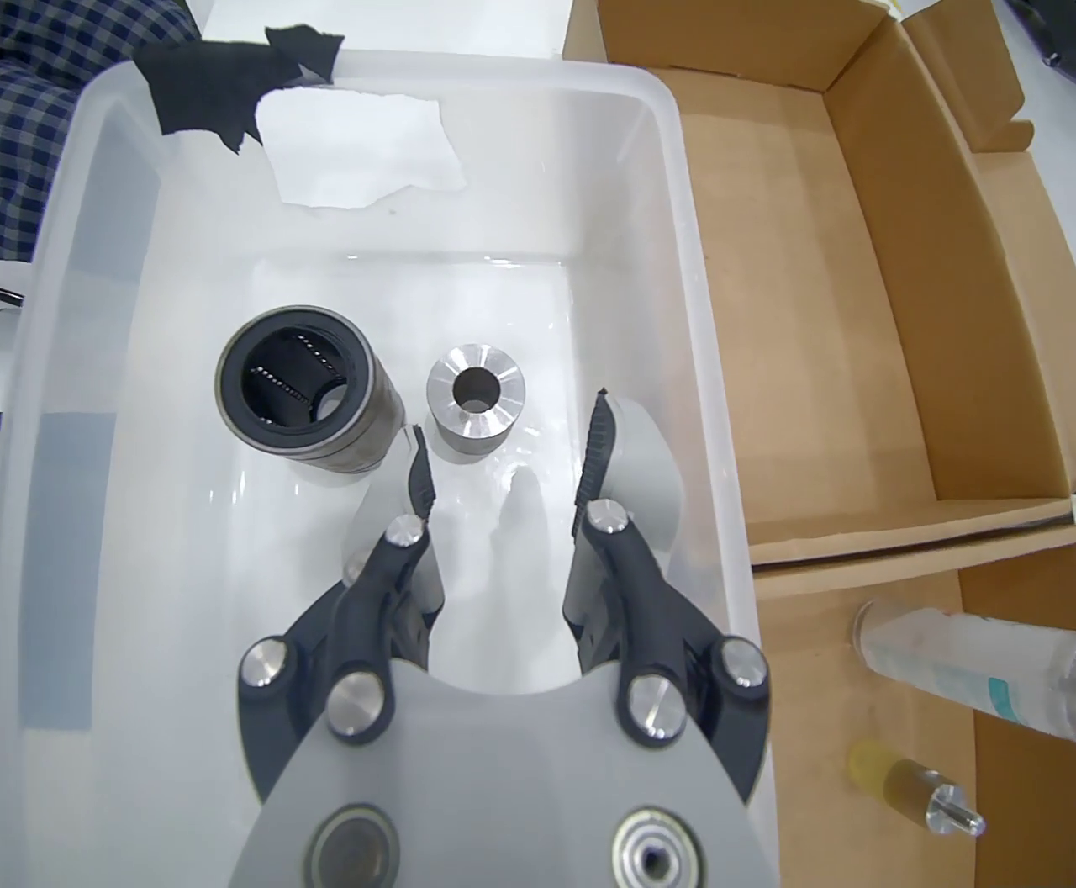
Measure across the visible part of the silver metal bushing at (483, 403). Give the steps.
Physical span ~ 3.8 cm
Opposite edges: (431, 372), (514, 421)
Apparent span = sqrt((514 - 431)**2 + (421 - 372)**2) = 96 px
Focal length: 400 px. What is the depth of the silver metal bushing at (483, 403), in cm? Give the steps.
Depth = focal length * physical span / apparent span = 400 * 3.8 / 96 = 15.8 cm
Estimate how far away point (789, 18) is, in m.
0.228
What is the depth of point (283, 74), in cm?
12.3
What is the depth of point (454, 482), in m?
0.199
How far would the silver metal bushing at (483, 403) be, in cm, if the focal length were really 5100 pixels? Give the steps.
Depth = focal length * physical span / apparent span = 5100 * 3.8 / 96 = 201.9 cm
